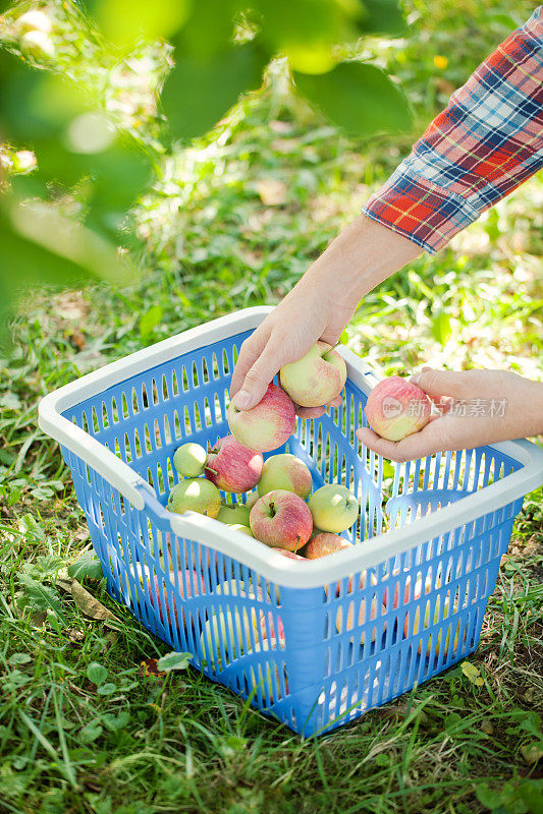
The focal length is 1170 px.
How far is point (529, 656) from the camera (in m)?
1.11
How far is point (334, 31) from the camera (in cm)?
60.7
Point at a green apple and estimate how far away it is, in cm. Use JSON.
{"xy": [315, 376], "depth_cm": 112.8}
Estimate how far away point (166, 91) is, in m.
0.61
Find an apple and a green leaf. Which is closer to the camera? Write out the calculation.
Apple: at (264, 421), depth ~ 112.6 cm
Green leaf: at (357, 99), depth ~ 62.6 cm
Comparison: 62.6 < 112.6
Answer: green leaf
